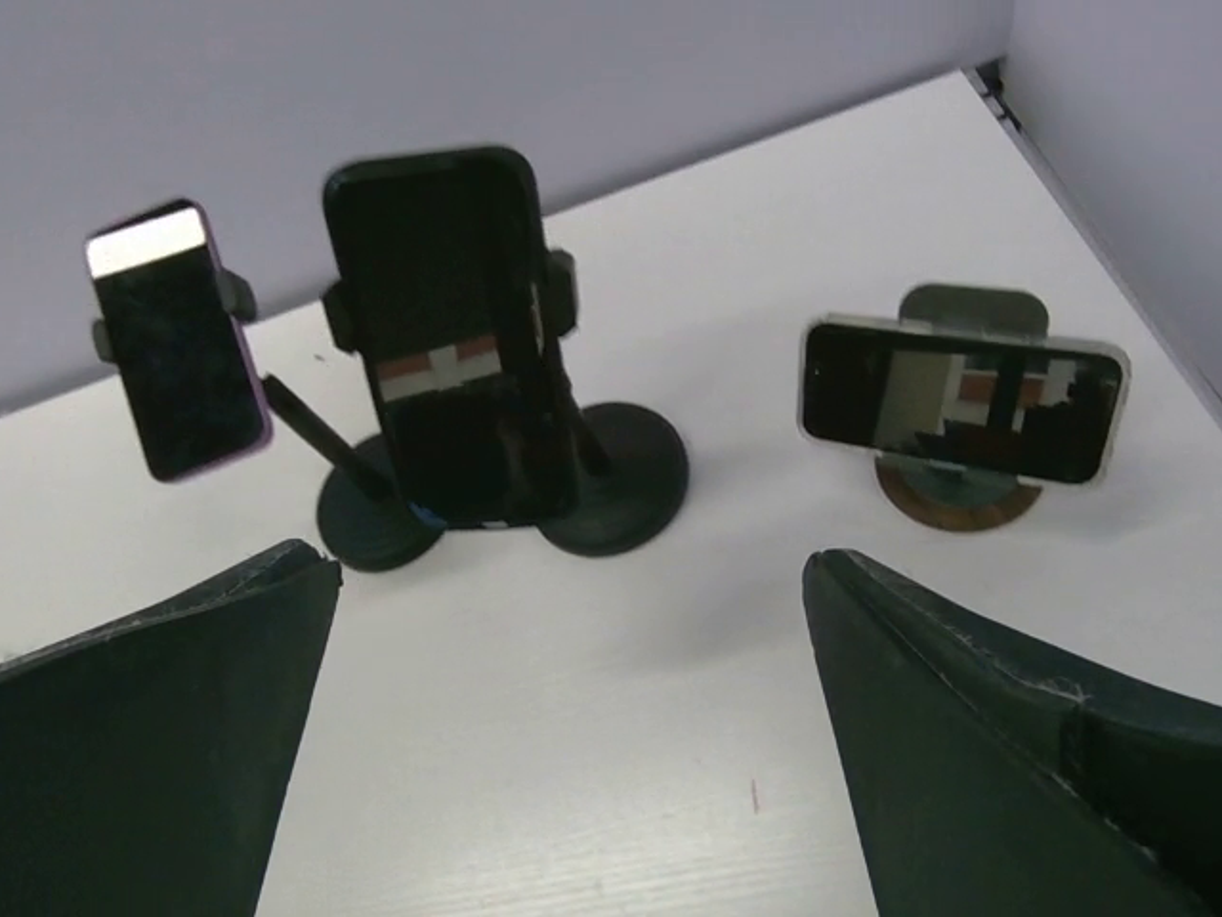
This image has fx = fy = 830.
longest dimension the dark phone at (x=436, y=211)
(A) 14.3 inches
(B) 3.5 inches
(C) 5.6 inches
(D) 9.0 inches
(C)
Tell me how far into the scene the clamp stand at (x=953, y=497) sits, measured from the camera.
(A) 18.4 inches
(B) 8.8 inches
(A)
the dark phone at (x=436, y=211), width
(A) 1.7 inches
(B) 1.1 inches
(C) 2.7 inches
(C)
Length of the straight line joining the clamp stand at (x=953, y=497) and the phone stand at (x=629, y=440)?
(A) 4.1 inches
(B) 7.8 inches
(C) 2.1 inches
(B)
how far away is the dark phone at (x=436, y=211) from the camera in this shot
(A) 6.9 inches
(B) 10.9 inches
(B)
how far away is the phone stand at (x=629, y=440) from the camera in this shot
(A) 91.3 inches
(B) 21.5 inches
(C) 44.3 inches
(B)
